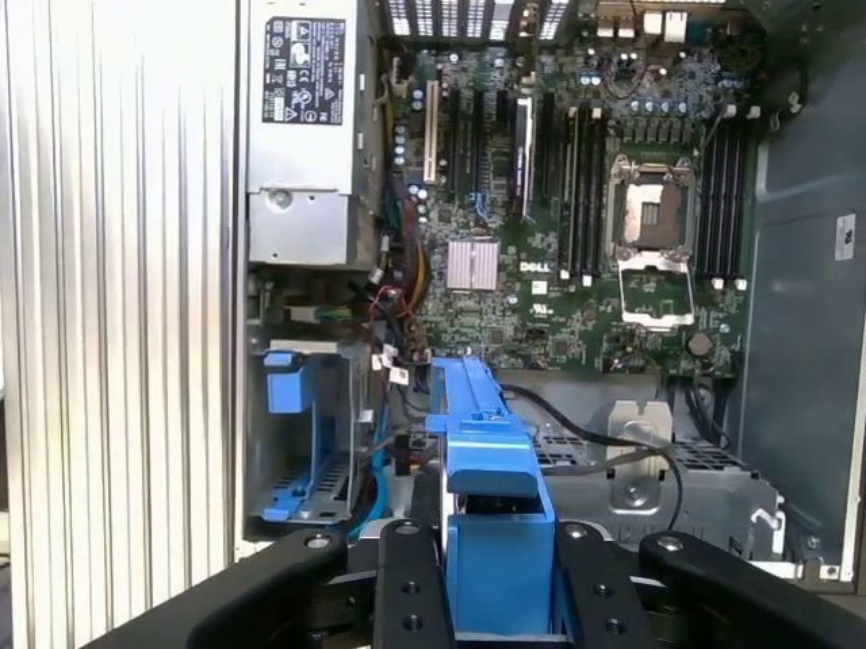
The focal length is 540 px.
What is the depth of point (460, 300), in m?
0.493
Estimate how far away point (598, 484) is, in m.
0.417
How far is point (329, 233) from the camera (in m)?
0.344
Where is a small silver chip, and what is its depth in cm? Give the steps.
Location: (474, 260)
Edges: (447, 265), (497, 265)
Span in pixels = 497 - 447 = 50 px
Actual span ~ 4.5 cm
Distance from the camera = focal length * actual span / span in pixels = 540 * 4.5 / 50 = 48.6 cm
